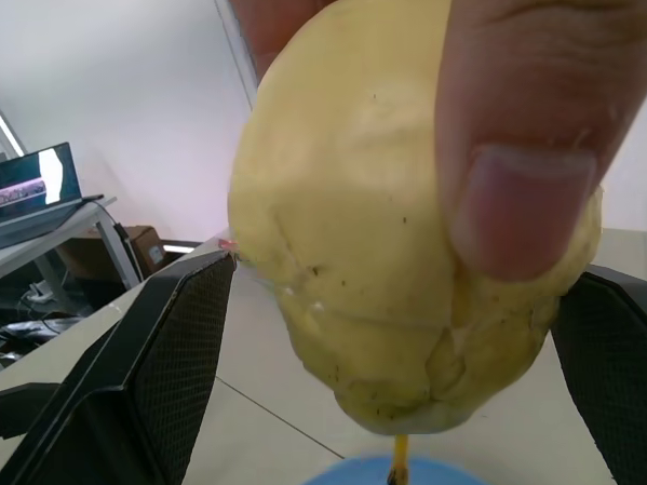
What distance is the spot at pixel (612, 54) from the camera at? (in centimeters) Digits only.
3.8
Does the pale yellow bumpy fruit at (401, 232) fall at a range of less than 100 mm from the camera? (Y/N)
Y
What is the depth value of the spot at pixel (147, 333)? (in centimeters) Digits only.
6.4
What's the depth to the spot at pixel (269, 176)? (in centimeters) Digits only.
6.6
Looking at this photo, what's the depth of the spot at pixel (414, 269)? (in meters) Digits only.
0.059
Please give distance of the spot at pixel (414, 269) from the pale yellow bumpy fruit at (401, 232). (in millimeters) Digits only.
6
